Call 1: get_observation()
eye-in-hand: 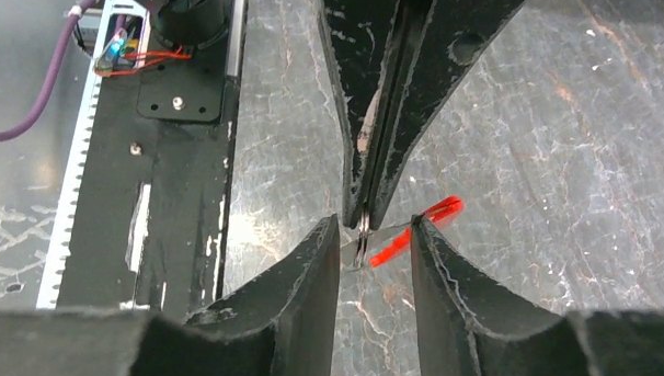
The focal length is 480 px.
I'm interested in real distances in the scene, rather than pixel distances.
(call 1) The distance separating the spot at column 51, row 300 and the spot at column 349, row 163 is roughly 328mm.
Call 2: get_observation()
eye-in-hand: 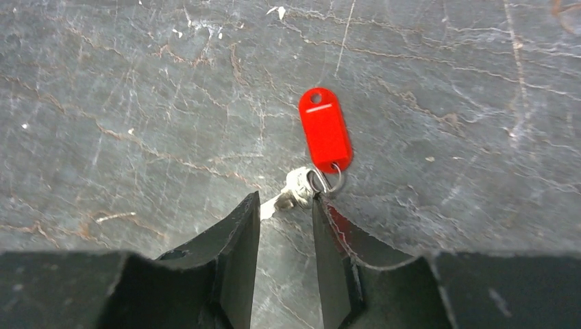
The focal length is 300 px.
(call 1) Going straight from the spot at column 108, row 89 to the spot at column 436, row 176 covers 302mm.
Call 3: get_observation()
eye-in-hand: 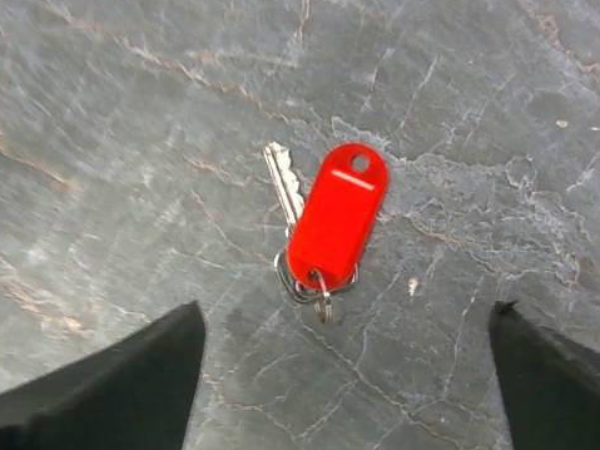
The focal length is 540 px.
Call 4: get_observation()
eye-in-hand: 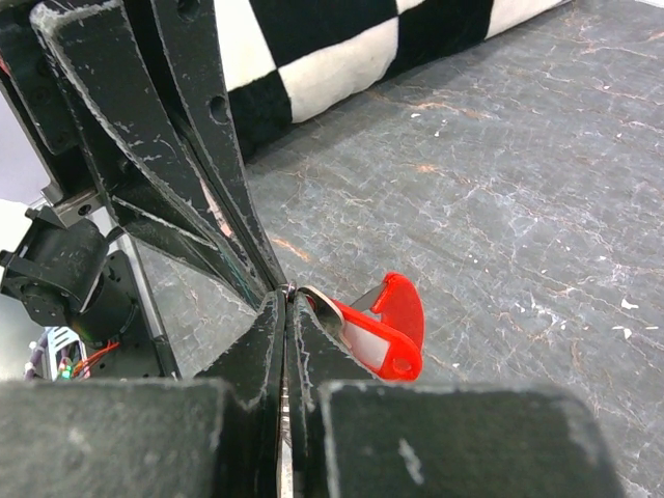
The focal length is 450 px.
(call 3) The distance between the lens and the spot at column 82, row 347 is 175mm.
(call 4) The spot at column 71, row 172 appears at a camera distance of 169mm.
